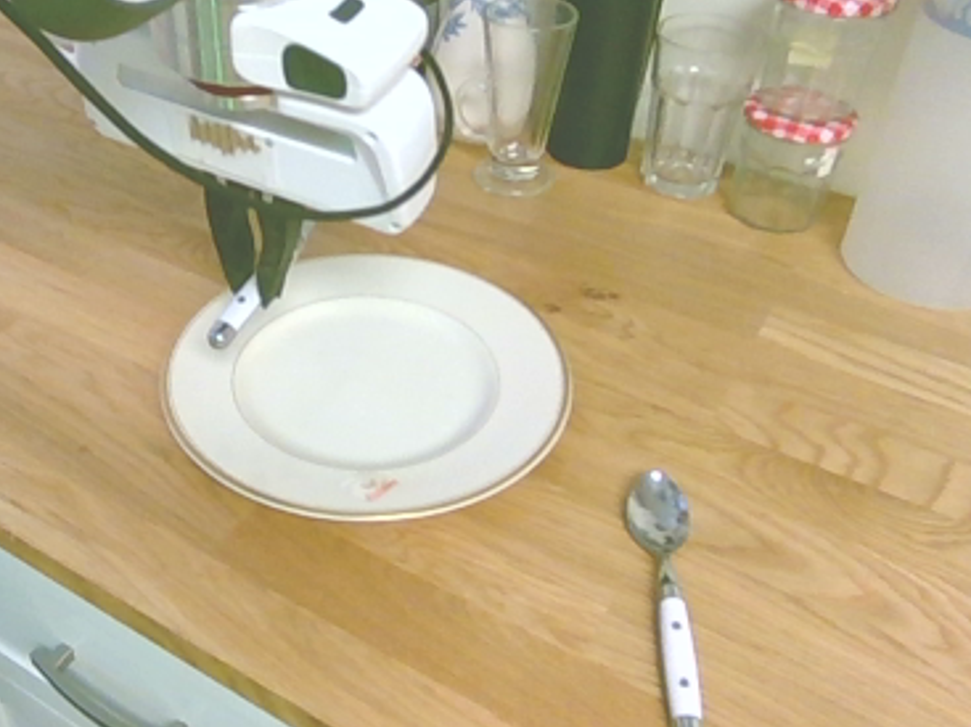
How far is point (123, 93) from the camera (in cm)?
55.0
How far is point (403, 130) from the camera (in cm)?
47.9
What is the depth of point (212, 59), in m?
0.469
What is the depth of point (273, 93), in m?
0.498
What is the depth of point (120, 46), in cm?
52.7
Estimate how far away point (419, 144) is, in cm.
49.3
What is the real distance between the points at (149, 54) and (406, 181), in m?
0.146
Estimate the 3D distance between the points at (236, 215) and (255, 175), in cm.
4.4
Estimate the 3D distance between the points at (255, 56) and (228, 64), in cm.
1.4
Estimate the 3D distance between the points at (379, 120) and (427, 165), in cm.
4.8
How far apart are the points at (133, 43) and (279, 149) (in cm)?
9.0
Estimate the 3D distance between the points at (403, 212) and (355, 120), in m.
0.055
